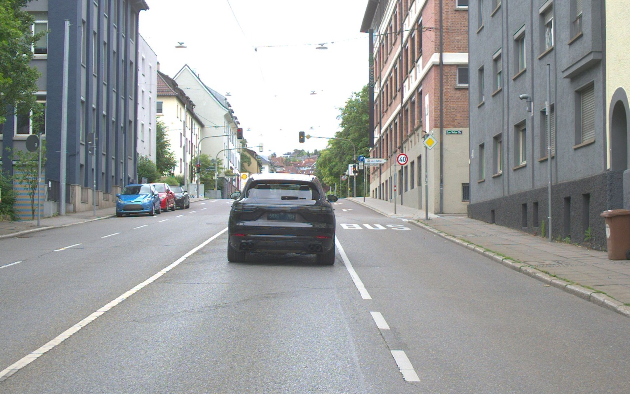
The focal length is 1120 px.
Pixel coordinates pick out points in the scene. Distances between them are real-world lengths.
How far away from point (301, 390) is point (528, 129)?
84.4ft

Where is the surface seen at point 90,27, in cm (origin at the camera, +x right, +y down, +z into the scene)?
(-1057, -780, 5337)

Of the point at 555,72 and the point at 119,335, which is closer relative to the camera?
the point at 119,335

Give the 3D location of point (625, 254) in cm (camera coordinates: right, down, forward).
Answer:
(570, 111, 2051)

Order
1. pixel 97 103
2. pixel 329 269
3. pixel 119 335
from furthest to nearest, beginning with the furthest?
pixel 97 103
pixel 329 269
pixel 119 335

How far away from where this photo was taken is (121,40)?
205 feet

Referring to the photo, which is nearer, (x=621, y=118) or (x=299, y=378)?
(x=299, y=378)

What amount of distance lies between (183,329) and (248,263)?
864 centimetres

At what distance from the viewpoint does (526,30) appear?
3275cm

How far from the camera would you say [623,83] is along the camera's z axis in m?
22.5

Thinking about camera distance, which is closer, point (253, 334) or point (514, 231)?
point (253, 334)

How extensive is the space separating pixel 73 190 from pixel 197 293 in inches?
1399

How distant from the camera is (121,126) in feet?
204

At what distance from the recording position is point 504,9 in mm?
36822

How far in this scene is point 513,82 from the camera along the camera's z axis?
34732 mm

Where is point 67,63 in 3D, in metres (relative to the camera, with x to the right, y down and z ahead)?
(-11.59, -6.07, 53.00)

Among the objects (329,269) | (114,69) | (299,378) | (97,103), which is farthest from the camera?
(114,69)

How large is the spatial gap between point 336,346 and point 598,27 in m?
15.0

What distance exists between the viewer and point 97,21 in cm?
5604

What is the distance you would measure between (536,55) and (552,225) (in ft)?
17.9

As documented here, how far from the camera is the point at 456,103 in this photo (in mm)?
53080

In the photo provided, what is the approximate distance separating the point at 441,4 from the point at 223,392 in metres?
48.5

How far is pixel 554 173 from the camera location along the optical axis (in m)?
28.9
